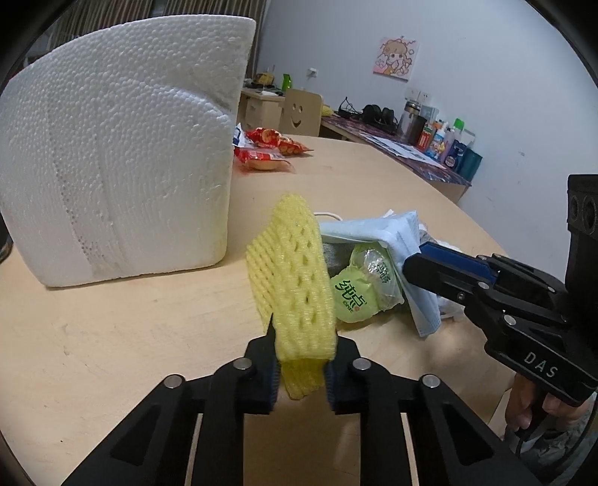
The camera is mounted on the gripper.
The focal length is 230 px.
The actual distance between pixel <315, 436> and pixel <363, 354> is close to 6.2 cm.
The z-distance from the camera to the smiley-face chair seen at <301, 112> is 85.9 cm.
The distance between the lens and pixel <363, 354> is 13.6 cm.
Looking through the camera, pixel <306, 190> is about 28.0 cm away.
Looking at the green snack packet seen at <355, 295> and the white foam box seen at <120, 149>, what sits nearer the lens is the white foam box.
